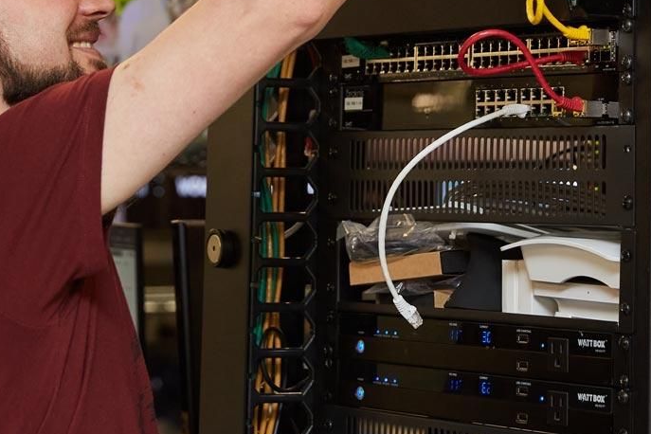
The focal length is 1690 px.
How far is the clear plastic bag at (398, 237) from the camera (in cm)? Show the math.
Opposite edges: (344, 247), (452, 231)
Actual span ≈ 10.2 cm
Apparent span = √((452 - 344)² + (247 - 231)²) = 109 px
Distance from the camera = focal length · actual span / apparent span = 1690 · 10.2 / 109 = 158.1 cm
